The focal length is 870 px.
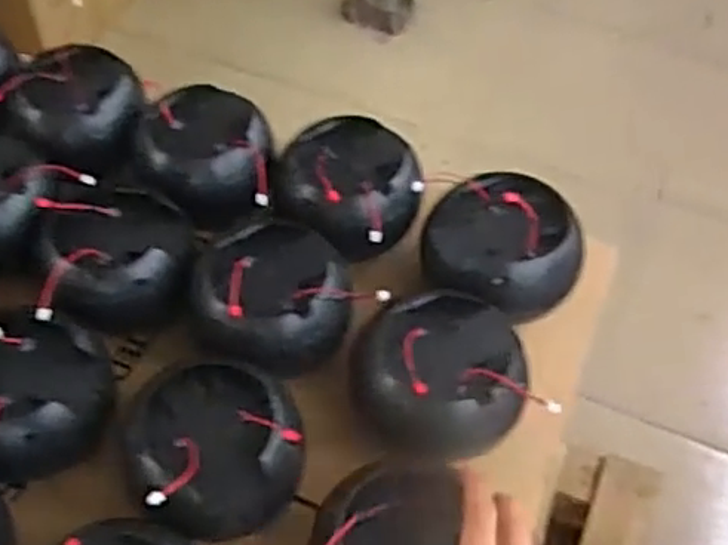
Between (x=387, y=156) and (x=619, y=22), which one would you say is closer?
(x=387, y=156)

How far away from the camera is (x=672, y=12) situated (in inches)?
82.89

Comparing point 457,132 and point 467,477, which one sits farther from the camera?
point 457,132

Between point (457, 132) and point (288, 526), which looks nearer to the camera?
point (288, 526)

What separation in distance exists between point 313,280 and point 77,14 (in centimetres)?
130.7

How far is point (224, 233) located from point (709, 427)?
1079 millimetres

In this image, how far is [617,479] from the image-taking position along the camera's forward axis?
124.4cm

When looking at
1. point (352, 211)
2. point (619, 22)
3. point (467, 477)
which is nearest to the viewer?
point (467, 477)

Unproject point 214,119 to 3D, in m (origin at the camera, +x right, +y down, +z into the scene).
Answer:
(-0.137, -0.138, 0.777)

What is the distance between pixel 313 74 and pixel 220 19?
256 mm

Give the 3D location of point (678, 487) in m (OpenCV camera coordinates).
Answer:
(0.496, 0.345, 1.435)

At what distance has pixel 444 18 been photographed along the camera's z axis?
202.0 centimetres

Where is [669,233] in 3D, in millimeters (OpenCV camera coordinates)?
(585, -75, 1760)

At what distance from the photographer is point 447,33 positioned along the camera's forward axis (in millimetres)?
2003

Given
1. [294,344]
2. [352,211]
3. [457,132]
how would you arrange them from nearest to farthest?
[294,344], [352,211], [457,132]

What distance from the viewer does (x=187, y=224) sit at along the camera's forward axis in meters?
0.722

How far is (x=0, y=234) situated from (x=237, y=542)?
342mm

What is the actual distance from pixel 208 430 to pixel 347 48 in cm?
149.0

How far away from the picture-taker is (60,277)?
0.651 m

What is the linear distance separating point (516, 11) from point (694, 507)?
116.9cm

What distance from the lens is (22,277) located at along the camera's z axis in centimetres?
72.4

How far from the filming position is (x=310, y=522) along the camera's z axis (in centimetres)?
58.6

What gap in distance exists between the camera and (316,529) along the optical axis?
22.77 inches
